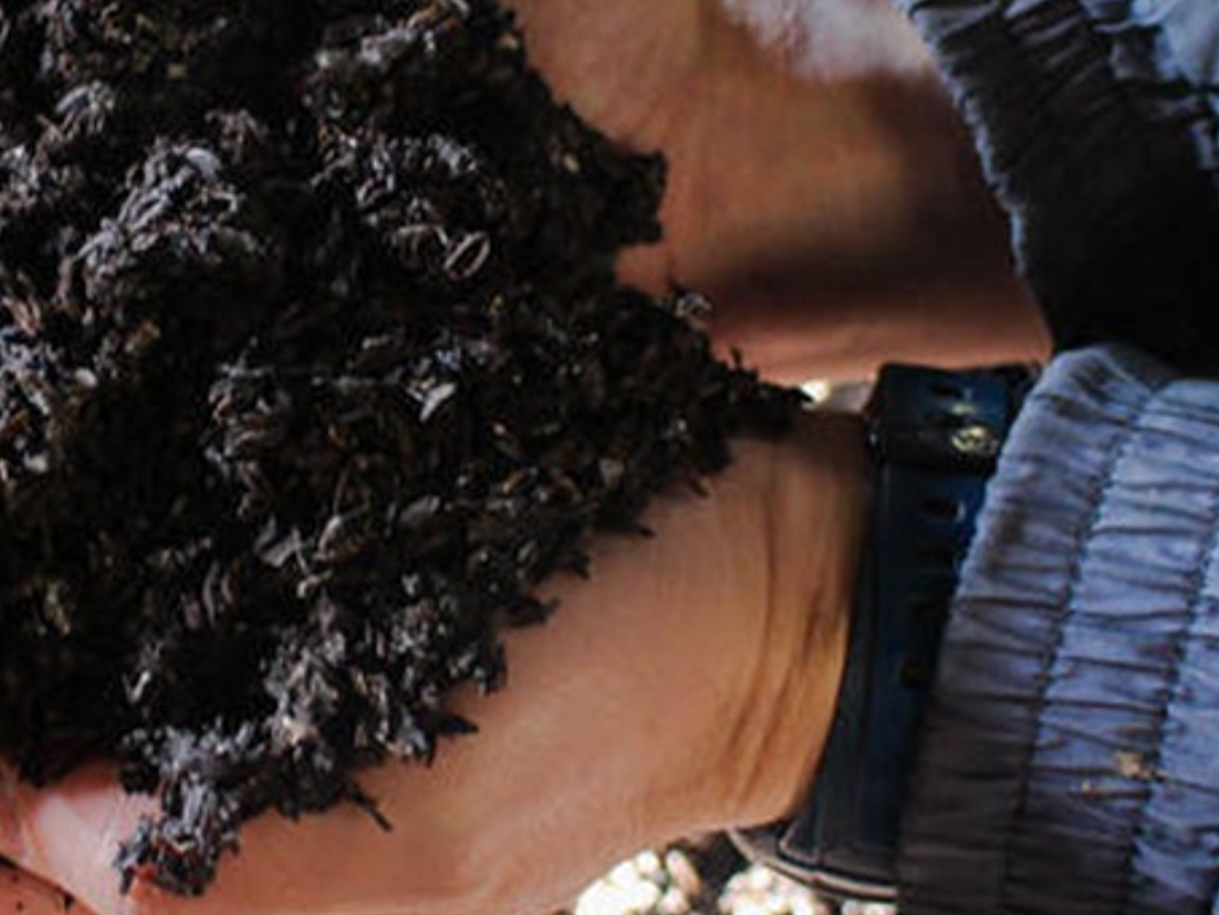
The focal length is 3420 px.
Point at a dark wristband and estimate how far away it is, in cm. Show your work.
Location: (897, 623)
Edge pixels: (827, 892), (962, 375)
Apparent span = √((962 − 827)² + (892 − 375)²) = 534 px
Real span ≈ 7.6 cm
Depth = focal length × real span / apparent span = 3420 × 7.6 / 534 = 48.7 cm
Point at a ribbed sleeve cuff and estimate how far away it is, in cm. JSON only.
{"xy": [1110, 695], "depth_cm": 45.7}
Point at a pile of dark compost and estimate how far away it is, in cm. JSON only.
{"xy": [92, 286], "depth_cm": 44.8}
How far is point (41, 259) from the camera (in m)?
0.46
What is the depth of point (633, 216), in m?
0.48
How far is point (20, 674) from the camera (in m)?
0.45
